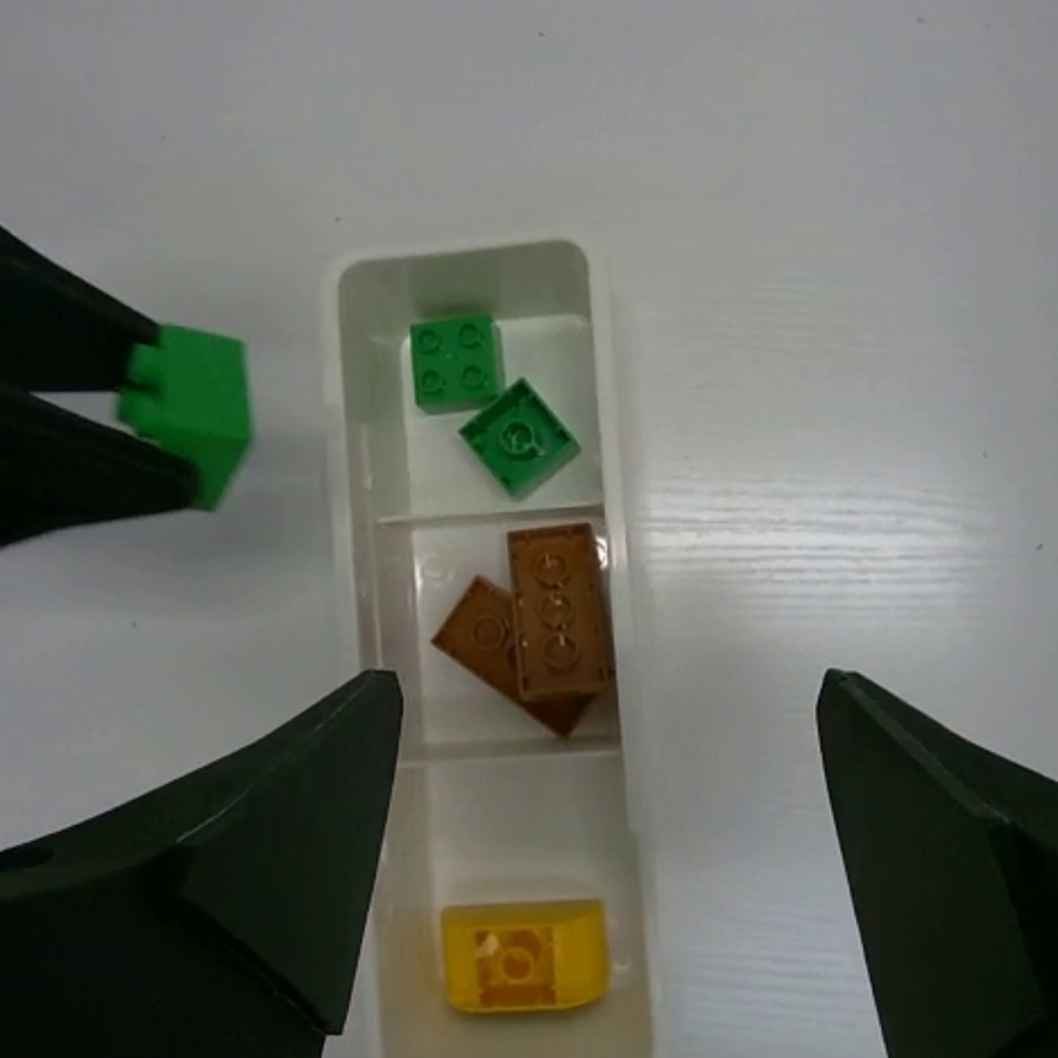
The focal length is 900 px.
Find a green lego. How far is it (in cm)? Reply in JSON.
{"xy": [184, 397], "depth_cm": 20.1}
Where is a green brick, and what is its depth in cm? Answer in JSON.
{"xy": [456, 352], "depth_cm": 33.5}
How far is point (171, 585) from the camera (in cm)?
36.0
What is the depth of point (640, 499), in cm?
34.9
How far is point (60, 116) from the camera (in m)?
0.370
